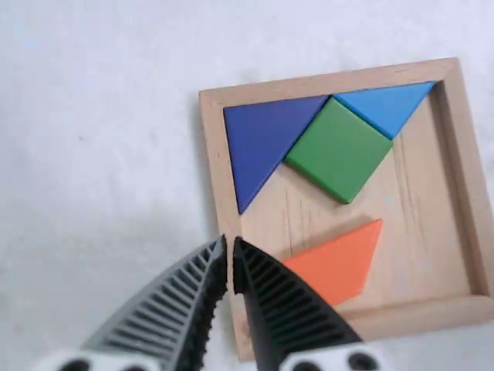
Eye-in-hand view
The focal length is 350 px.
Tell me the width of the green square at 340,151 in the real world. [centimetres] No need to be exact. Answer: 3cm
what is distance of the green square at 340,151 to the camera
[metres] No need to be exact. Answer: 0.15m
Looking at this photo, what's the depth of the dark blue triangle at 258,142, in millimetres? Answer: 154mm
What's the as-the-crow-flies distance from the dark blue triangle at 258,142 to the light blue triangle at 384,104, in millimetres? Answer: 59mm
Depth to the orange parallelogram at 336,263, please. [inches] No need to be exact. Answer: 6in
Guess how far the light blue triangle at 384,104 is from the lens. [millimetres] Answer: 158mm
